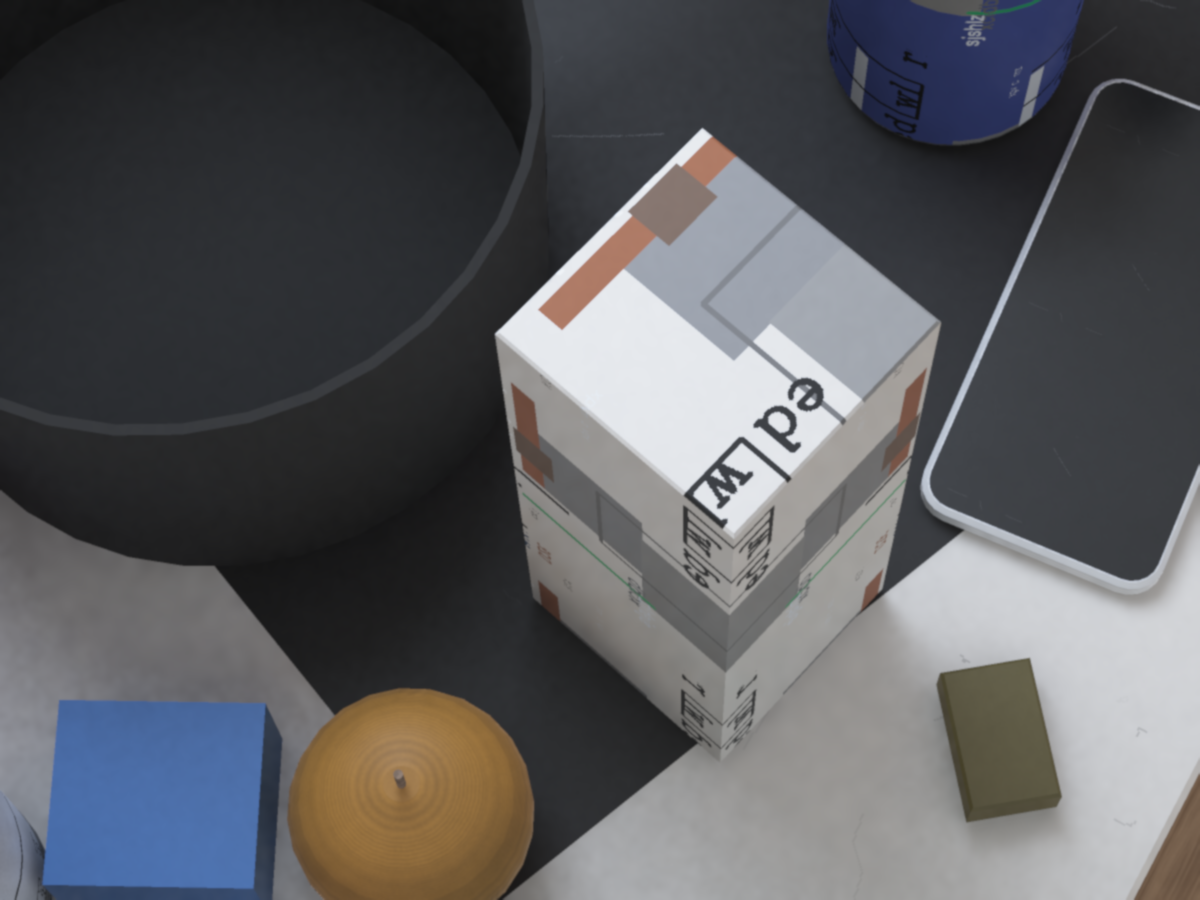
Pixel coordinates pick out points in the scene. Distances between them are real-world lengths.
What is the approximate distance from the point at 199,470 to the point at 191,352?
0.354 feet

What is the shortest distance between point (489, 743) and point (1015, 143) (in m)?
0.26

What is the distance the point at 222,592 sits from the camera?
2.783 ft

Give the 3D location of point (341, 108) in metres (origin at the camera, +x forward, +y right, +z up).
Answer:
(0.897, -0.079, 0.104)

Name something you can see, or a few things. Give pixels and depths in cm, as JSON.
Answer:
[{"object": "block", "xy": [163, 801], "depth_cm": 78.9}]

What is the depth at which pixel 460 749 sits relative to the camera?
30.36 inches

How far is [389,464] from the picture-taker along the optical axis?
0.81 metres

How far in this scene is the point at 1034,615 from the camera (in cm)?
84.0

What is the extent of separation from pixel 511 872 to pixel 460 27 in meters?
0.26

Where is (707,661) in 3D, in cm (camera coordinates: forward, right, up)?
(74.6, 2.7, -5.4)

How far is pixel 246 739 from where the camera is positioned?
0.79m

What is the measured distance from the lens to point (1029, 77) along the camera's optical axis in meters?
0.86

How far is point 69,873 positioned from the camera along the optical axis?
78.3 cm

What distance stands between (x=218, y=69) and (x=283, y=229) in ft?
0.19

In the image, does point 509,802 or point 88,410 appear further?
point 88,410

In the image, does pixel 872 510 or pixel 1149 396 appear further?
pixel 1149 396

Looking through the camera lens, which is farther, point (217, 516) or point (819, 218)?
point (819, 218)

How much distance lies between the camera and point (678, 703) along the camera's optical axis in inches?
31.81
